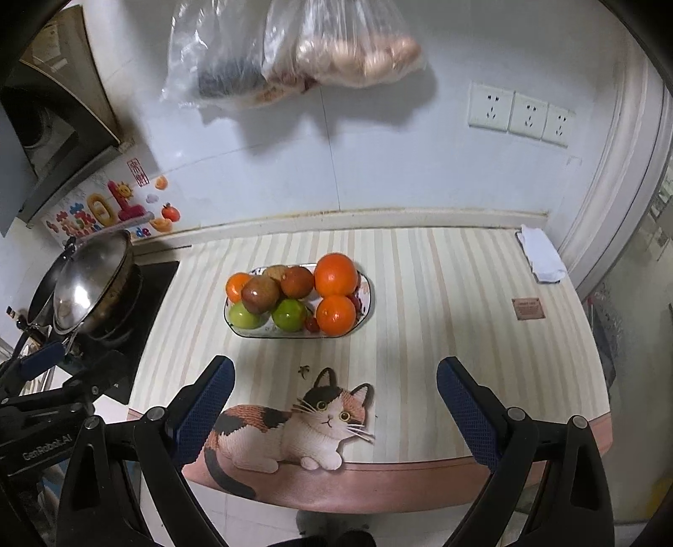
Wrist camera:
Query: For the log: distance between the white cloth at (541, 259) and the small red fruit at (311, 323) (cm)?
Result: Around 50.3 cm.
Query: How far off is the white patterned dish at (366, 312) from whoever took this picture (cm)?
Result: Around 42.2 cm.
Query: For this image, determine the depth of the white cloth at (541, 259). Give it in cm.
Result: Around 43.9 cm.
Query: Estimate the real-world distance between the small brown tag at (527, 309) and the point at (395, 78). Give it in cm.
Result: Around 46.0 cm.
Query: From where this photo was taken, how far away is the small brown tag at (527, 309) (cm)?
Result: Around 40.3 cm.
